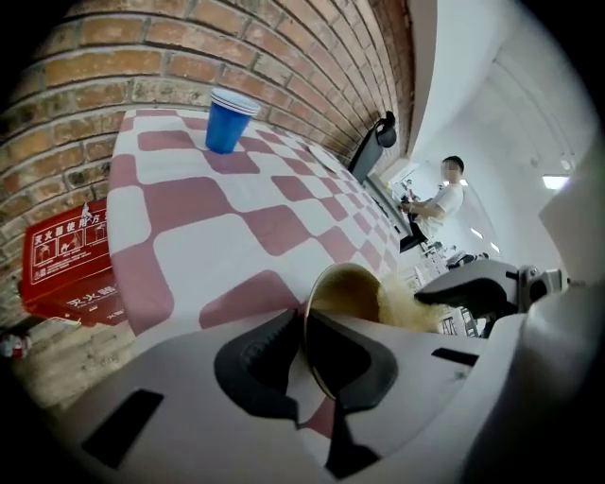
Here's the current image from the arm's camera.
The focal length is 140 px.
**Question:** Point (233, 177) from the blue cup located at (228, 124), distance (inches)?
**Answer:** about 3.1 inches

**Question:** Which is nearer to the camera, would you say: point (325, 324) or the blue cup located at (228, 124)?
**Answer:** point (325, 324)

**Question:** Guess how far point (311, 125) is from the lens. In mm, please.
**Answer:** about 512 millimetres

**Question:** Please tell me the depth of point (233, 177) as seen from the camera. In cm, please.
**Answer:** about 18.4 centimetres

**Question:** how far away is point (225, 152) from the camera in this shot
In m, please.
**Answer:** about 0.197 metres

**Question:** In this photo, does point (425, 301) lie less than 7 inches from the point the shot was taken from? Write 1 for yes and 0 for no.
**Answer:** 1

